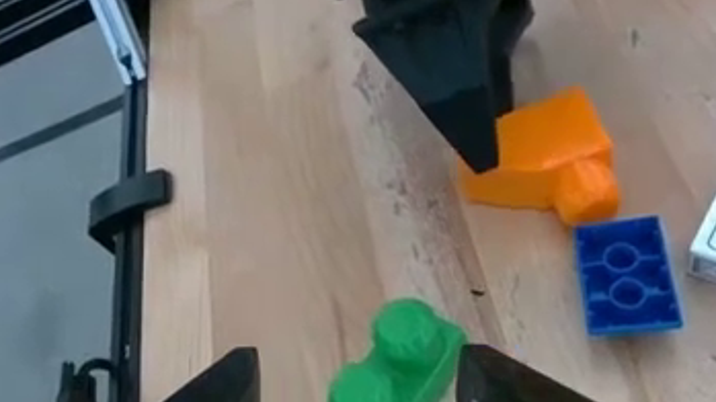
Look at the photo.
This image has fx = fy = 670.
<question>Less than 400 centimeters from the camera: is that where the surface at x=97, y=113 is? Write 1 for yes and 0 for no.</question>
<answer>1</answer>
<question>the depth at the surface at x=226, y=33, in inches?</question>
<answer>That's 19.2 inches.</answer>
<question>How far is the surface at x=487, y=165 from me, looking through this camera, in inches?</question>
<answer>It's roughly 11.0 inches from the lens.</answer>
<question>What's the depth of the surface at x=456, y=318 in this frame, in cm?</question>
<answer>That's 29.8 centimeters.</answer>
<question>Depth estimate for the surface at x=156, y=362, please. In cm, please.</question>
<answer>The surface at x=156, y=362 sits about 33.6 centimeters away.</answer>
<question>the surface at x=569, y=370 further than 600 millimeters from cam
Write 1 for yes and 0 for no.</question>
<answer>0</answer>
